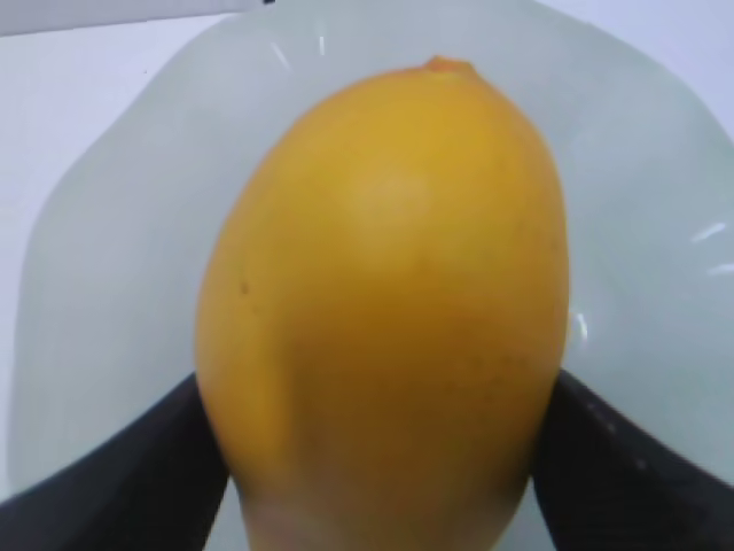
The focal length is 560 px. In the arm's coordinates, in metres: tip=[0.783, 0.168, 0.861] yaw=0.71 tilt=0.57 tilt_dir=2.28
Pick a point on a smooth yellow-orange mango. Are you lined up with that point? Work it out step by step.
Smooth yellow-orange mango: at (383, 310)
Spot straight below the gripper: (380, 422)
Gap right in the picture ≈ 0.000 m
Gap up in the picture ≈ 0.018 m
Picture right, in the arm's axes = (cos(yaw), sin(yaw)) = (cos(0.71), sin(0.71)) = (0.758, 0.652)
Picture up, in the arm's axes = (-sin(yaw), cos(yaw)) = (-0.652, 0.758)
Move = gap right · picture right + gap up · picture up = 0.000 · (0.758, 0.652) + 0.018 · (-0.652, 0.758) = (-0.012, 0.014) m
Target = tip + move = (0.783, 0.168) + (-0.012, 0.014) = (0.771, 0.182) m
Length of the move = √((-0.012)² + 0.014²) = 0.018 m
Lined up (within 0.02 m)? 0.018 < 0.02, so yes
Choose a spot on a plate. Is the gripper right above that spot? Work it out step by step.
Plate: at (103, 264)
Spot straight below the gripper: (380, 422)
Gap right in the picture ≈ -0.082 m
Gap up in the picture ≈ 0.041 m
Picture right, in the arm's axes = (cos(yaw), sin(yaw)) = (cos(0.71), sin(0.71)) = (0.758, 0.652)
Picture up, in the arm's axes = (-sin(yaw), cos(yaw)) = (-0.652, 0.758)
Move = gap right · picture right + gap up · picture up = -0.082 · (0.758, 0.652) + 0.041 · (-0.652, 0.758) = (-0.089, -0.022) m
Target = tip + move = (0.783, 0.168) + (-0.089, -0.022) = (0.694, 0.146) m
Length of the move = √((-0.089)² + (-0.022)²) = 0.092 m
Lined up (within 0.02 m)? 0.092 ≥ 0.02, so no
